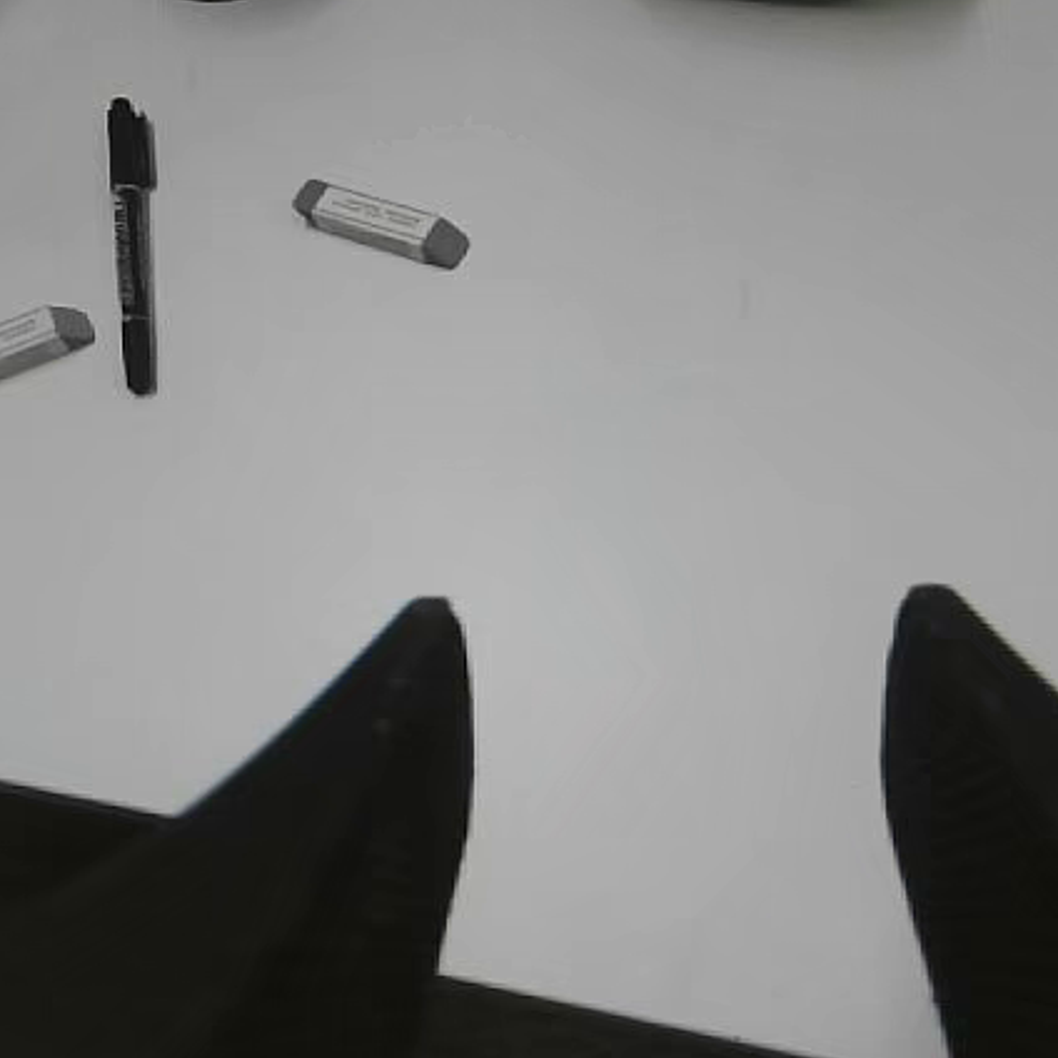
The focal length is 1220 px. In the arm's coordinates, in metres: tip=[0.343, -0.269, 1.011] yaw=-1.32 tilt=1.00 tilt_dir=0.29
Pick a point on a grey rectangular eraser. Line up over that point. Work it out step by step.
Grey rectangular eraser: pixel (405, 230)
Going straight down, the gripper lands at: (726, 1021)
Gap right in the picture ≈ -0.107 m
Gap up in the picture ≈ 0.262 m
Picture right, in the arm's axes = (cos(yaw), sin(yaw)) = (cos(-1.32), sin(-1.32)) = (0.248, -0.969)
Picture up, in the arm's axes = (-sin(yaw), cos(yaw)) = (0.969, 0.248)
Move = gap right × picture right + gap up × picture up = -0.107 × (0.248, -0.969) + 0.262 × (0.969, 0.248) = (0.227, 0.169) m
New position = tip + move = (0.343, -0.269) + (0.227, 0.169) = (0.570, -0.100) m
Length of the move = √(0.227² + 0.169²) = 0.283 m
Lined up before moving (within 0.02 m)? 0.283 ≥ 0.02, so no
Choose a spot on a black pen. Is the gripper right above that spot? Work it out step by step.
Black pen: pixel (133, 178)
Going straight down, the gripper lands at: (726, 1021)
Gap right in the picture ≈ -0.212 m
Gap up in the picture ≈ 0.292 m
Picture right, in the arm's axes = (cos(yaw), sin(yaw)) = (cos(-1.32), sin(-1.32)) = (0.248, -0.969)
Picture up, in the arm's axes = (-sin(yaw), cos(yaw)) = (0.969, 0.248)
Move = gap right × picture right + gap up × picture up = -0.212 × (0.248, -0.969) + 0.292 × (0.969, 0.248) = (0.230, 0.278) m
New position = tip + move = (0.343, -0.269) + (0.230, 0.278) = (0.573, 0.009) m
Length of the move = √(0.230² + 0.278²) = 0.361 m
Lined up (within 0.02 m)? 0.361 ≥ 0.02, so no
